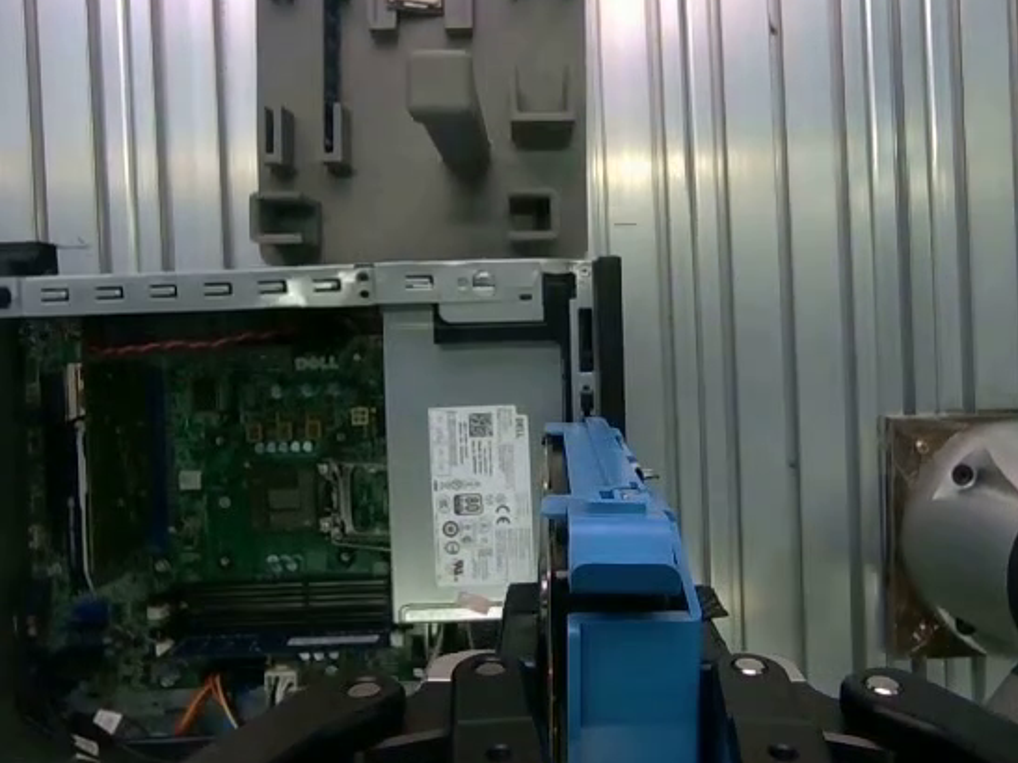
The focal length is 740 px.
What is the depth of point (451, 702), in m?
0.104
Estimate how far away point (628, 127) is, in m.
0.479
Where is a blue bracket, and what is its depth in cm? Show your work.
Pixel: (633, 650)
Opposite edges: (570, 602), (692, 589)
Size in the image = √((692 - 570)² + (602 - 589)²) = 123 px
True size ≈ 2.0 cm
Depth = focal length · true size / size in the image = 740 · 2.0 / 123 = 12.0 cm
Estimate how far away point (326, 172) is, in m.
0.466
